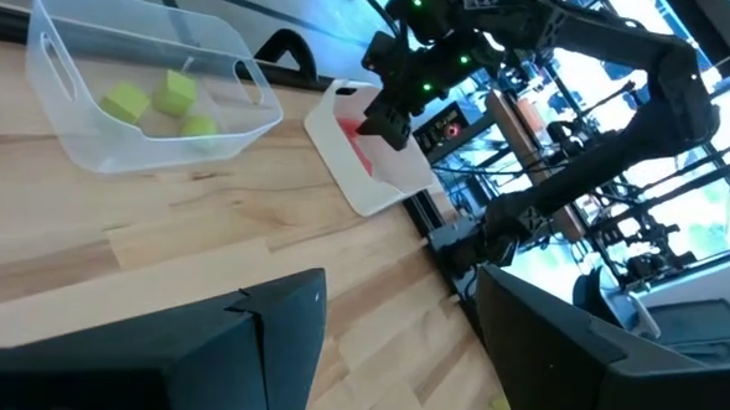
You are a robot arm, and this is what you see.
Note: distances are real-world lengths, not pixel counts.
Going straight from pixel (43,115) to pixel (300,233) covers 0.3 meters.
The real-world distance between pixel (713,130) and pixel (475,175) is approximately 2.4 meters.
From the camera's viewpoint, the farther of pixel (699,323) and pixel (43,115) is pixel (699,323).
